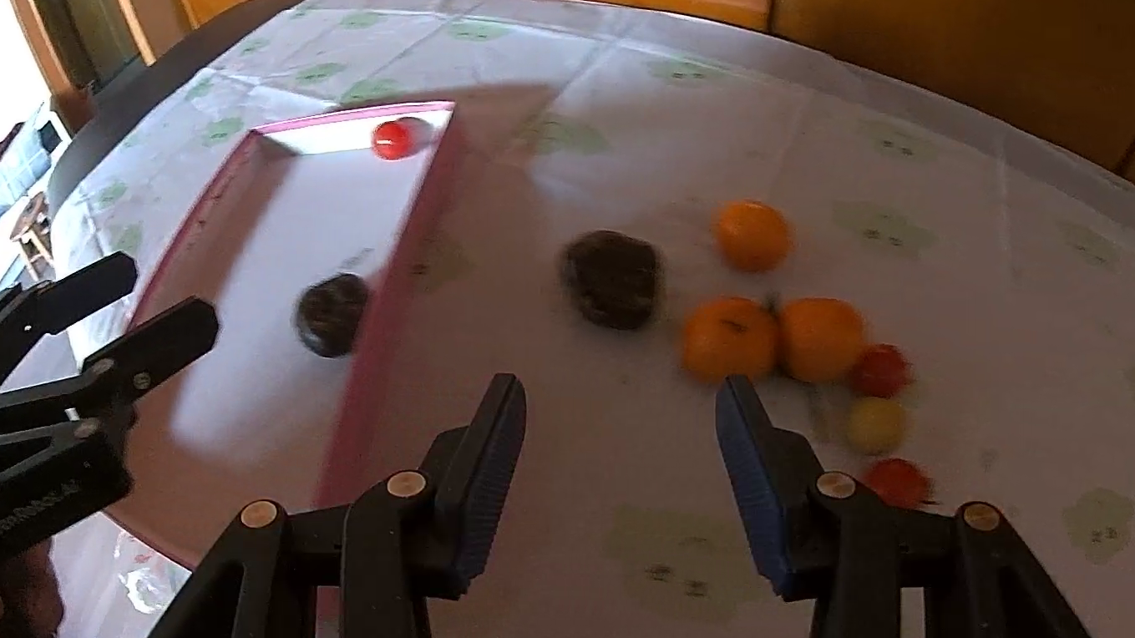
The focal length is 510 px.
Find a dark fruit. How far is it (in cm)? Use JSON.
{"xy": [610, 270], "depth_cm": 22.3}
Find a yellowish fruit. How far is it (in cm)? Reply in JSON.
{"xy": [879, 422], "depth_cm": 18.3}
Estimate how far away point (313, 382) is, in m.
0.211
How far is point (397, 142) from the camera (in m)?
0.303
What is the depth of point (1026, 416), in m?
0.192
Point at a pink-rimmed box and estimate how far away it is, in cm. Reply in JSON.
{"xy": [266, 417], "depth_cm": 19.7}
